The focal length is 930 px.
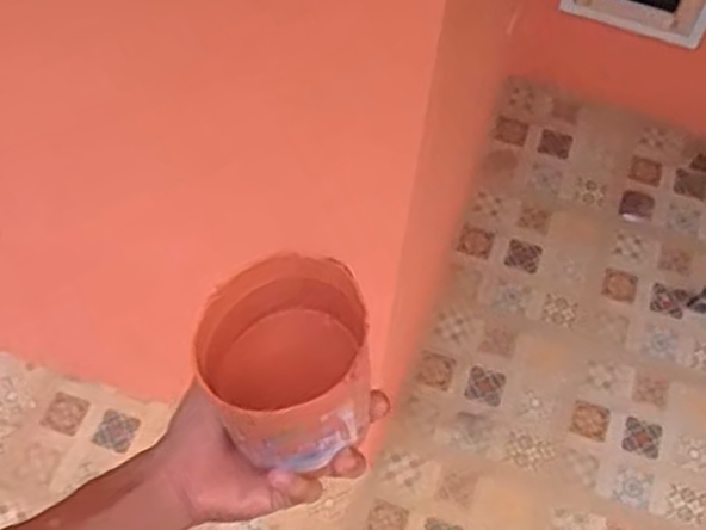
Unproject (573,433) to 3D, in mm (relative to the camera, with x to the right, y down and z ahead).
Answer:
(649, 498, 2735)

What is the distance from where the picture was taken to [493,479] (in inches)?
105.10

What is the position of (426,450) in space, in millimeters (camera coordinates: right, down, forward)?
(212, 536, 2693)

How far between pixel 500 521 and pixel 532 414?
1.094 ft

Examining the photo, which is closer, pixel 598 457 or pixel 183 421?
pixel 183 421

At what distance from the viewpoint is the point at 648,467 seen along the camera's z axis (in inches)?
106.18

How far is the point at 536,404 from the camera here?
2.787 meters

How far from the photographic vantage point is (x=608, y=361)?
284.9cm

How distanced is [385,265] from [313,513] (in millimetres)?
1001

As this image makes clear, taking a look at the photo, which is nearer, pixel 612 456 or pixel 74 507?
pixel 74 507

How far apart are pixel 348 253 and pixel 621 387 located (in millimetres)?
1260

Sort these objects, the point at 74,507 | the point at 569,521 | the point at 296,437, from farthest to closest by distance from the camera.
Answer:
the point at 569,521, the point at 74,507, the point at 296,437

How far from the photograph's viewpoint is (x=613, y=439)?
8.951 feet

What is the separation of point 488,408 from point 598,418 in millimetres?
328

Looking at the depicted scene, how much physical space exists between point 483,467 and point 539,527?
0.226m

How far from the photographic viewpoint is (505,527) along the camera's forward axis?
2606 millimetres

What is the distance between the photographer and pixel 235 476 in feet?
1.851

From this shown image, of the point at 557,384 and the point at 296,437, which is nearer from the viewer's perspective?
the point at 296,437

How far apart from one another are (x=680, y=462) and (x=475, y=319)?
73.1cm

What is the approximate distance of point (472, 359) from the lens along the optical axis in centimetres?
283.7

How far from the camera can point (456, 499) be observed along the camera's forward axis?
264.2cm

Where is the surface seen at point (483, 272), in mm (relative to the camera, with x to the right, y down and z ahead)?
(413, 25, 2944)

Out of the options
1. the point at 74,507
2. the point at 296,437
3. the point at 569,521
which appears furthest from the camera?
the point at 569,521
